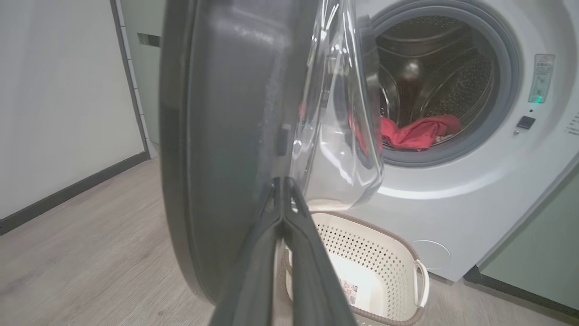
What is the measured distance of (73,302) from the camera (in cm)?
50.2

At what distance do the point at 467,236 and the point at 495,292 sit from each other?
305 millimetres

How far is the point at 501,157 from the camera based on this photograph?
0.45m

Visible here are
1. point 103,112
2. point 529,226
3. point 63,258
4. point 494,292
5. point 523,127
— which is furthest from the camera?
point 103,112

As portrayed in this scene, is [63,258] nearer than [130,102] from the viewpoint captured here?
Yes

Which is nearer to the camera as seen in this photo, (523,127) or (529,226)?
(523,127)

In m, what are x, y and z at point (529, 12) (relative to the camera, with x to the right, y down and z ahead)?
(0.395, -0.265, 0.336)

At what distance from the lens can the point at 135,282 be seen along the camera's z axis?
0.57m

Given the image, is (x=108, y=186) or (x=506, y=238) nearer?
(x=506, y=238)

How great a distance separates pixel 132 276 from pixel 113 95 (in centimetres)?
64.4

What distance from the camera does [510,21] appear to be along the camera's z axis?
35.3 cm

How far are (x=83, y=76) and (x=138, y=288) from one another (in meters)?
0.68

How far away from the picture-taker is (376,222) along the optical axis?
2.126 feet

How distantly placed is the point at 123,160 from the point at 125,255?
0.47 m

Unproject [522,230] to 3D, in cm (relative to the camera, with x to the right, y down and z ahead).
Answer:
(55.1, 14.0, 50.2)

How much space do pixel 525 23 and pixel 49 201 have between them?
132.1 centimetres

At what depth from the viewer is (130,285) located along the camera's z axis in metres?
0.56

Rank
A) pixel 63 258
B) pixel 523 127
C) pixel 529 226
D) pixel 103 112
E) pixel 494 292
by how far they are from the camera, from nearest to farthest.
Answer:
pixel 523 127 < pixel 529 226 < pixel 63 258 < pixel 494 292 < pixel 103 112

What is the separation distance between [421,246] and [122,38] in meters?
1.18

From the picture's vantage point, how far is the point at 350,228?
640 millimetres

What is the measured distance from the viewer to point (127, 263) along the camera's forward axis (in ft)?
1.98

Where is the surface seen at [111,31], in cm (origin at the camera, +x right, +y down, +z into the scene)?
(-59.7, -47.0, 70.3)

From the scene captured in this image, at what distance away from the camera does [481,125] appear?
443 millimetres
